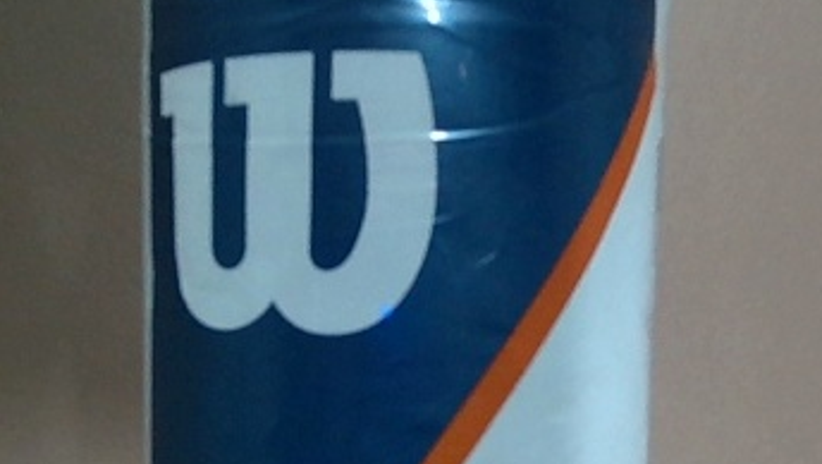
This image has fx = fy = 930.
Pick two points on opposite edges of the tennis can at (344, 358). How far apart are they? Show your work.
True span ≈ 6.0 cm
Edge pixels: (151, 358), (648, 358)
Span in pixels = 648 - 151 = 497 px
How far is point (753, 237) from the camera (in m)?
0.213
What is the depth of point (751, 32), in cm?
21.3
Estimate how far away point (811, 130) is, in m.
0.215
